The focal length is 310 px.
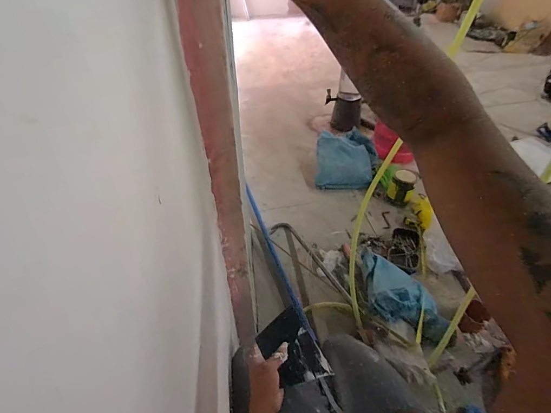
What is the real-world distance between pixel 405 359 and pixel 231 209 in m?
0.556

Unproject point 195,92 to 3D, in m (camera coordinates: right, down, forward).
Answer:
(-0.098, -0.140, 0.385)

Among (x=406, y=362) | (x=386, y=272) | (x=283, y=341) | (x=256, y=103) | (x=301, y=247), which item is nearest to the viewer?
(x=283, y=341)

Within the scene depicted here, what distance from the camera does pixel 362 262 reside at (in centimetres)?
102.5

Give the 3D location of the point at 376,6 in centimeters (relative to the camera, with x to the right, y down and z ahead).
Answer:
(8.6, -17.0, 26.7)

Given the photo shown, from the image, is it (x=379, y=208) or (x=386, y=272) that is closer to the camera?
(x=386, y=272)

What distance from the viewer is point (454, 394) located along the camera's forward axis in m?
0.725

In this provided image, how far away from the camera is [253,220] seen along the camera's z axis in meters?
1.232

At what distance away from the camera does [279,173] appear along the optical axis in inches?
55.72

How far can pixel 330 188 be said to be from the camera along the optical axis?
136.9 centimetres

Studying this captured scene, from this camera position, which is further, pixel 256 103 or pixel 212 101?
pixel 256 103

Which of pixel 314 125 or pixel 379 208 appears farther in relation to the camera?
pixel 314 125

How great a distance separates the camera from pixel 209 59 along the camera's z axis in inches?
14.23

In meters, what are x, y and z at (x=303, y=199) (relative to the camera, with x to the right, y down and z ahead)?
(0.122, -0.030, 1.375)

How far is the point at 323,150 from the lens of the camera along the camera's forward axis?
1.415 meters

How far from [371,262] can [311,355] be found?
521 mm

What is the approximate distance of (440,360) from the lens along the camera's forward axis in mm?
756

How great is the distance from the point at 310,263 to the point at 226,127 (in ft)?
2.330

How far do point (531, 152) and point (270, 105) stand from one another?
4.532 ft

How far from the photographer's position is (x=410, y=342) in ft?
2.490

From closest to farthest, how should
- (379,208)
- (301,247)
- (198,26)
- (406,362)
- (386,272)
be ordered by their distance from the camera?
(198,26)
(406,362)
(386,272)
(301,247)
(379,208)

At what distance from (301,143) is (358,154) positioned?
1.337 ft

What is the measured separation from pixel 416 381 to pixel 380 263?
37.7cm
